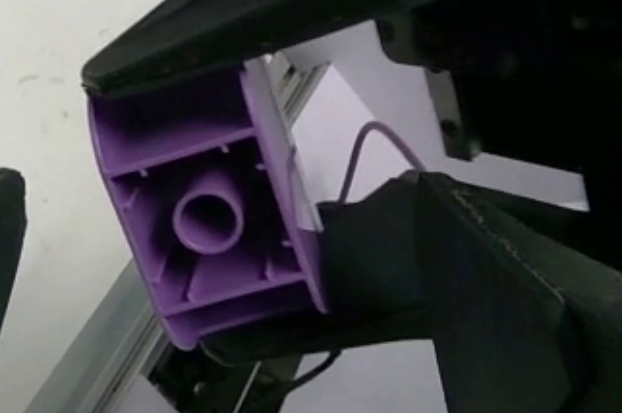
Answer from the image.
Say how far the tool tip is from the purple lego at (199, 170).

5mm.

